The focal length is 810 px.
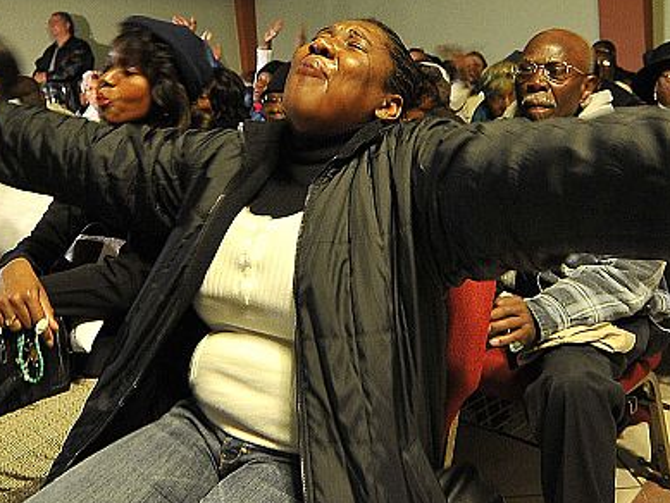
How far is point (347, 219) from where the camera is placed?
1.07 meters

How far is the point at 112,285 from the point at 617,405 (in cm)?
109

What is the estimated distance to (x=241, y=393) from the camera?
1.18m

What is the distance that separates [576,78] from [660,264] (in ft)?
2.33

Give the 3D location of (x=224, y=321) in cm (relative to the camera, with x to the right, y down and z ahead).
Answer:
(-17, 11, 123)

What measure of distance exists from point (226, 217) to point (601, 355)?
40.6 inches

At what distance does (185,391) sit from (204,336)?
0.13 m

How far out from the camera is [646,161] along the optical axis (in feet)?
2.60

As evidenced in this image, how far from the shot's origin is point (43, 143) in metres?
1.40

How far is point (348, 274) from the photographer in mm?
1041

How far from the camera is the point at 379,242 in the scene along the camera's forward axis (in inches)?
40.9

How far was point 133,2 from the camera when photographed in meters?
8.76

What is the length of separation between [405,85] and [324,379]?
0.54 metres

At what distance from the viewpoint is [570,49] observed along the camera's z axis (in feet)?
8.00

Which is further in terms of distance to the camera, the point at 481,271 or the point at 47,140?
the point at 47,140

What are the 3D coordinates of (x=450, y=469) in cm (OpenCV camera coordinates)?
(18, 34, 128)

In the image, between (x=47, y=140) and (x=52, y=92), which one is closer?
(x=47, y=140)

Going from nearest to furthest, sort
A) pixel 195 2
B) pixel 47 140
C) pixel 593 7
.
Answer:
pixel 47 140 → pixel 593 7 → pixel 195 2

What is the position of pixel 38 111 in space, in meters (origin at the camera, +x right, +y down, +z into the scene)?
(-0.52, -0.25, 1.44)

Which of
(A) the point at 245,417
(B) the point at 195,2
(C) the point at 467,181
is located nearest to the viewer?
(C) the point at 467,181

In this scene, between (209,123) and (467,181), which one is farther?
(209,123)

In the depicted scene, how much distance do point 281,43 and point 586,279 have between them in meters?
8.34

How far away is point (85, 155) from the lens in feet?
4.58
